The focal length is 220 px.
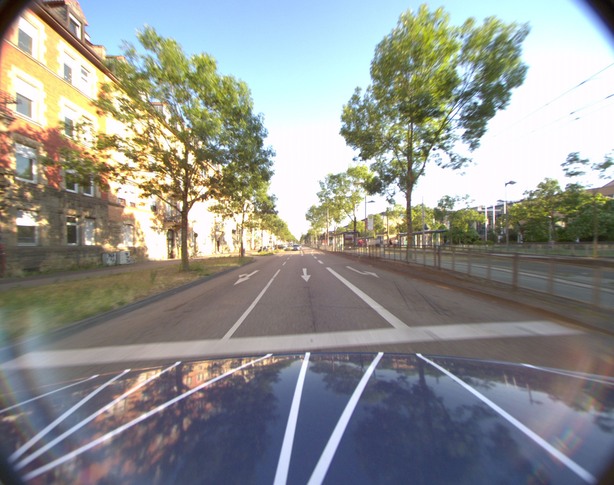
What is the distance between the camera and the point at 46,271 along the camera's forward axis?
12.4 m

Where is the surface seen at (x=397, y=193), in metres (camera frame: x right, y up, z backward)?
(6.03, 3.44, -14.49)

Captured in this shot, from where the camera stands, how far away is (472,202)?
881 inches

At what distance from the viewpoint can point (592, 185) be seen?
39.9 ft

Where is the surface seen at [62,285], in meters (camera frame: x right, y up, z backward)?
(-10.22, -1.67, -8.97)

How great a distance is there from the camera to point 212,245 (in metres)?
36.6

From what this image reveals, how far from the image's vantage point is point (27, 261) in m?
11.6

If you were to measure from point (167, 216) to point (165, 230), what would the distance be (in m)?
1.97

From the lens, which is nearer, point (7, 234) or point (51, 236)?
point (7, 234)

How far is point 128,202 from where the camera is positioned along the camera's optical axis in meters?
18.6

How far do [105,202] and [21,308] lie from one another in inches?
581

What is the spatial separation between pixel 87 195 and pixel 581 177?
31346mm

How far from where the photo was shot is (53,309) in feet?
16.8

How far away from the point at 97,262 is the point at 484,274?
23109mm

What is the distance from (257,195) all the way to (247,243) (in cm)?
4188

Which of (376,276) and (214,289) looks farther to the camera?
(376,276)

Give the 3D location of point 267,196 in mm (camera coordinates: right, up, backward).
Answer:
(-4151, 4939, -22165)

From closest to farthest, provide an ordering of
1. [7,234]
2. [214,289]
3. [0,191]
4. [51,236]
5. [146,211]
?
[214,289] → [0,191] → [7,234] → [51,236] → [146,211]

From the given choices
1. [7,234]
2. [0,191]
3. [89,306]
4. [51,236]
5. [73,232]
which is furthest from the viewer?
[73,232]

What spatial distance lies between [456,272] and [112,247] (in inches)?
902

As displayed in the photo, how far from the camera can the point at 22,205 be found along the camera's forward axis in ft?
37.6

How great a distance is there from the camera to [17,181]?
11.5 m

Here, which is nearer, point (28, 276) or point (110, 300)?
point (110, 300)
